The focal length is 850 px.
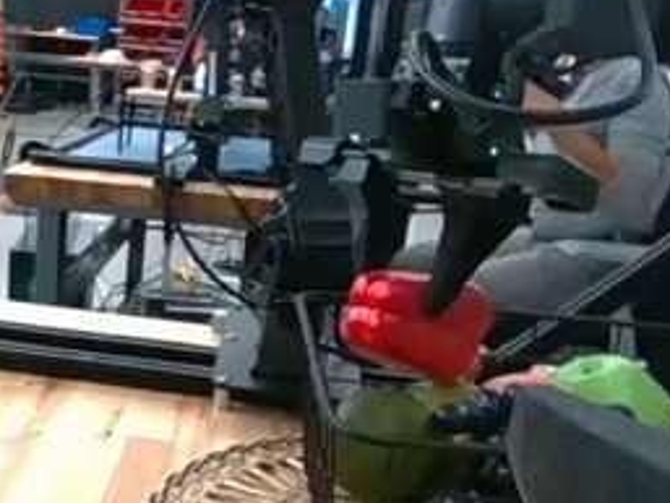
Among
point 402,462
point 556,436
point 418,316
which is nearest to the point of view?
point 556,436

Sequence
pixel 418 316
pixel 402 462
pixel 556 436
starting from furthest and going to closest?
pixel 418 316
pixel 402 462
pixel 556 436

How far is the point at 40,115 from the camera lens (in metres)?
5.316

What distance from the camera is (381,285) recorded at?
0.559m

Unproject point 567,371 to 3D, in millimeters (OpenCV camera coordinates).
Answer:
(139, 74, 555)

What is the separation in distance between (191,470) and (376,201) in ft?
0.766

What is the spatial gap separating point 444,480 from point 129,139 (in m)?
1.737

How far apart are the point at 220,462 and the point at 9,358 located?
23.3cm

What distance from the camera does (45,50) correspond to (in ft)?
17.124

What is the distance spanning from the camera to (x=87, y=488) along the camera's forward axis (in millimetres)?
538

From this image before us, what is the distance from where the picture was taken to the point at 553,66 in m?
0.496

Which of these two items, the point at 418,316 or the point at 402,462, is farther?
the point at 418,316

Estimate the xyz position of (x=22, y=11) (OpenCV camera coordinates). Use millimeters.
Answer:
(-1973, -1526, 5111)

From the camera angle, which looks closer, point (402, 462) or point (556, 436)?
point (556, 436)

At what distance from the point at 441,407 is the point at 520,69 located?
0.199 meters

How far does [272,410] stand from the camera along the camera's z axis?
0.695 metres

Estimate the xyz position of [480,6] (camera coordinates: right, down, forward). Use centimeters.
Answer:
(8.6, -15.1, 55.1)

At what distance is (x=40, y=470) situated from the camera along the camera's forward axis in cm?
54.9

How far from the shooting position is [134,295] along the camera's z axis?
91.81 inches

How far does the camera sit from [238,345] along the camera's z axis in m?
0.758

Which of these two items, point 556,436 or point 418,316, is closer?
point 556,436

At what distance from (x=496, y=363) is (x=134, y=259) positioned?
70.31 inches

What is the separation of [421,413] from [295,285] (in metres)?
0.225
